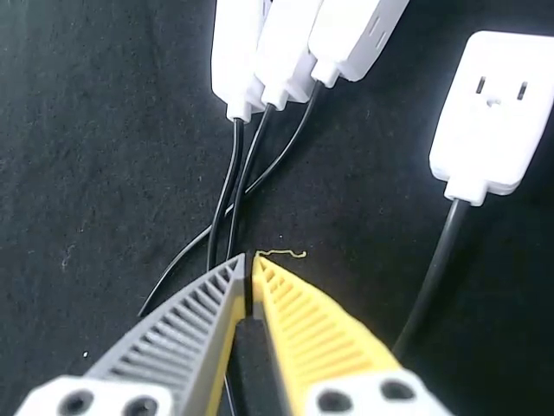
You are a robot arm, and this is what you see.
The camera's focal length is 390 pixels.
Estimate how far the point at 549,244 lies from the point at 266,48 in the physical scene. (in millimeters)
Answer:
127
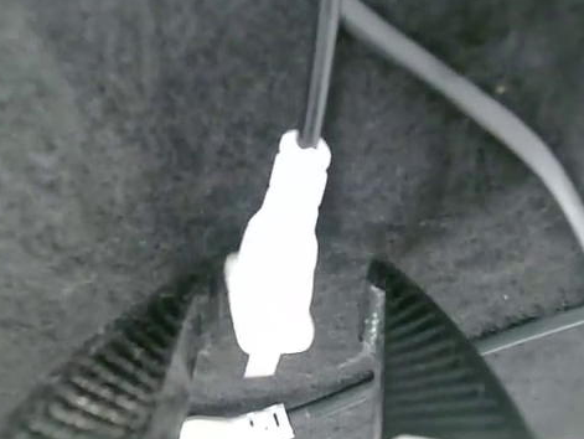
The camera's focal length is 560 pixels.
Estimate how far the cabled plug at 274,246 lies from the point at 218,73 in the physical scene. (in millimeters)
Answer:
39
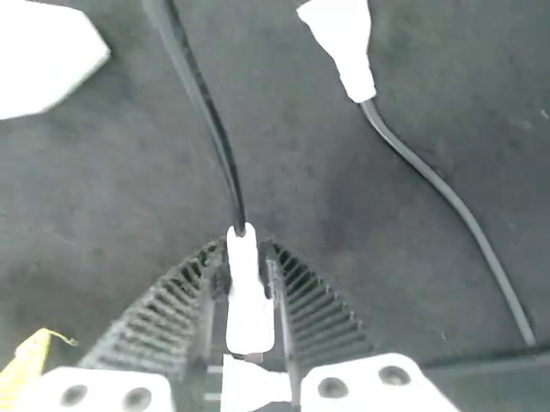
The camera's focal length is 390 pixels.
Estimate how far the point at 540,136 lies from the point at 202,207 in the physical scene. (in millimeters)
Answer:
142
